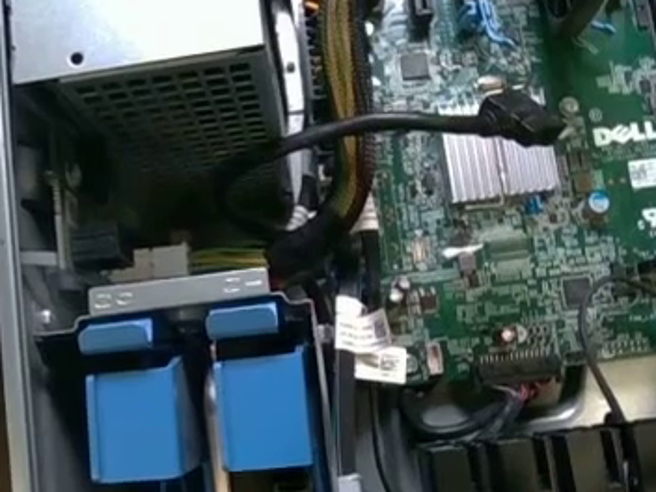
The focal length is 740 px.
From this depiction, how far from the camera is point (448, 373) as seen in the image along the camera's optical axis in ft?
1.004

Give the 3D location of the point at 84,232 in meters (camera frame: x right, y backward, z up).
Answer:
(-0.066, -0.193, 0.004)

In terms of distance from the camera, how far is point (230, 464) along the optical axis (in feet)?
0.547

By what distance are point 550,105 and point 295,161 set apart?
0.112 m

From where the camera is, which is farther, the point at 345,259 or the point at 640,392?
the point at 640,392

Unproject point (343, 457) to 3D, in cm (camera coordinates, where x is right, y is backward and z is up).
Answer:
(0.5, -23.0, -6.7)

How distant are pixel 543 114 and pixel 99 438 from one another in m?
0.173

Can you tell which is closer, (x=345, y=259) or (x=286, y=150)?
(x=286, y=150)

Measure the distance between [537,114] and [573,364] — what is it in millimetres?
112

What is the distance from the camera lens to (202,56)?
17.8cm

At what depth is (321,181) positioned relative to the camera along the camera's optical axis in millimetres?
323

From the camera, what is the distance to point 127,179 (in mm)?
228

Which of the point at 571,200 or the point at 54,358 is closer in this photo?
the point at 54,358

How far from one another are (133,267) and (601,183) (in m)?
0.205

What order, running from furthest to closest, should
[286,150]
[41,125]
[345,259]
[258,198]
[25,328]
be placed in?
[258,198], [345,259], [286,150], [41,125], [25,328]

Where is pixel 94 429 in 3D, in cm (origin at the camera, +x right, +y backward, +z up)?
(-5.5, -16.6, -4.3)

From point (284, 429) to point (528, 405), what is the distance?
0.174 metres

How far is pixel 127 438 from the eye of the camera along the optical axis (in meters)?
0.168

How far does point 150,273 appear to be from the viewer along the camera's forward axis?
0.223 meters

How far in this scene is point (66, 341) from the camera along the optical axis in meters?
0.173

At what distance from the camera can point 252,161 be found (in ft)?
0.804

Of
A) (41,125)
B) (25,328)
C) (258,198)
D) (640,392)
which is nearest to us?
(25,328)

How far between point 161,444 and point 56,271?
0.054 m
